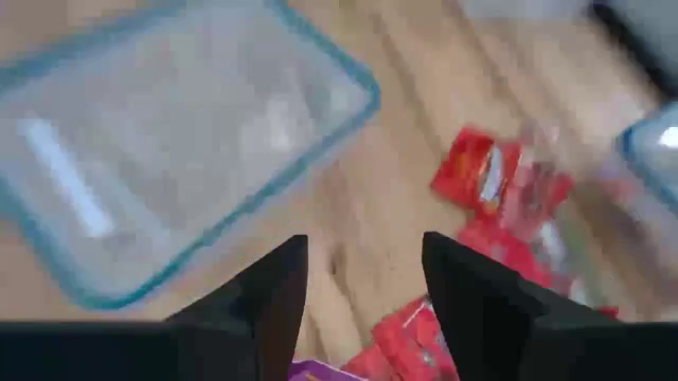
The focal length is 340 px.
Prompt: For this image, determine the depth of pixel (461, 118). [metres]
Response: Around 0.348 m

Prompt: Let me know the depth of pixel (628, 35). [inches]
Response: Around 17.0 in

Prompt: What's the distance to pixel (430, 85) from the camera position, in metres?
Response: Around 0.362 m

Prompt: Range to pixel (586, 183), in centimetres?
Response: Around 33.1 cm

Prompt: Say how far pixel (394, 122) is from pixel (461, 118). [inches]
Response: Around 2.8 in

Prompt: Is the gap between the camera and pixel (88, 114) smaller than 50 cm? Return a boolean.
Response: True

